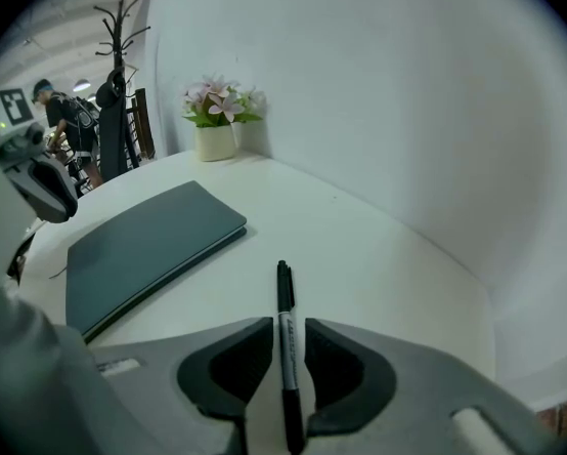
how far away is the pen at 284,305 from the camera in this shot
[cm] approximately 11.6 centimetres
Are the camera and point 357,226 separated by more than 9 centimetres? yes
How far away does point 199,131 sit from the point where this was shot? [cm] approximately 30.5 centimetres
